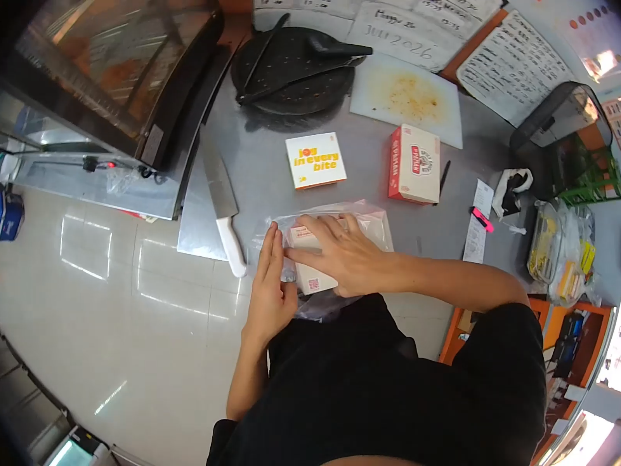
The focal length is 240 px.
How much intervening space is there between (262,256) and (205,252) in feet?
0.687

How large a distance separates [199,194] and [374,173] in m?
0.405

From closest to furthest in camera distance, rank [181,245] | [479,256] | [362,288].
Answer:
1. [362,288]
2. [181,245]
3. [479,256]

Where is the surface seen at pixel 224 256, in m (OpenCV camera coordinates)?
(-0.182, 0.048, 0.477)

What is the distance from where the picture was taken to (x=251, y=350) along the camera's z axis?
1.056 feet

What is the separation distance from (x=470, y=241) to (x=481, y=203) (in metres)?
0.125

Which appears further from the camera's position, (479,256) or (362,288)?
(479,256)

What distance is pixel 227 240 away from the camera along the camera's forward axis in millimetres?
475

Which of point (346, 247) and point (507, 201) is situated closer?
point (346, 247)

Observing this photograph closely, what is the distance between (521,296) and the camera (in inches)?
9.30

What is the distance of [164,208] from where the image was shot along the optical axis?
0.480 m

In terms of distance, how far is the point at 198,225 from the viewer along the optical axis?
1.571ft

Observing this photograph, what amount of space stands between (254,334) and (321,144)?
380mm

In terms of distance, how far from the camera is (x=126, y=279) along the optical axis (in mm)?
1226

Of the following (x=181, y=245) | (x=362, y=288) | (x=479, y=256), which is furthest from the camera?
(x=479, y=256)

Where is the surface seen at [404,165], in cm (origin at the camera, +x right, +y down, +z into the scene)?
(20.4, -15.1, 48.1)

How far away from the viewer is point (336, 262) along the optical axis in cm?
32.6

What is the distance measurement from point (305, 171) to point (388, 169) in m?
0.213

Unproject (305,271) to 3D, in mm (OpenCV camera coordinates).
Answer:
(-8, 61, 374)

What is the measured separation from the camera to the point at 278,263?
1.096ft

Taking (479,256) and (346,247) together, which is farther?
(479,256)

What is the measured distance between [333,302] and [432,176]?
355 mm

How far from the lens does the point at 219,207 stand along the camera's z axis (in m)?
0.487
